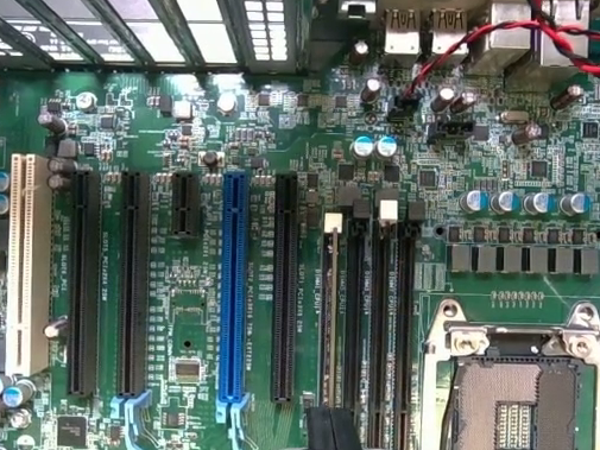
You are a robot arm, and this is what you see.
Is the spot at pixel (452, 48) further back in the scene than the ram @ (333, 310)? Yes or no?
no
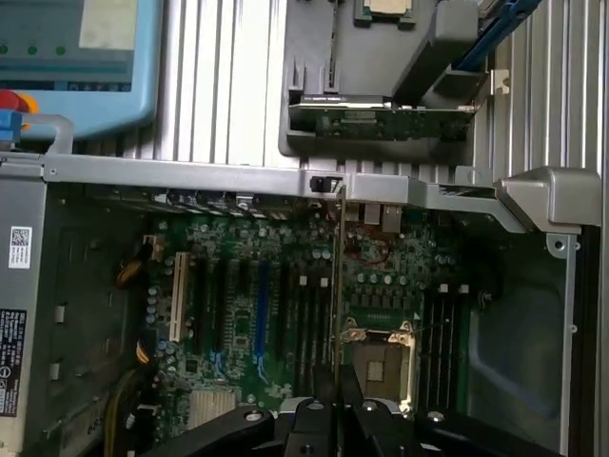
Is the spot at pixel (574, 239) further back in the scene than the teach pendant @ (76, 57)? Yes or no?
no
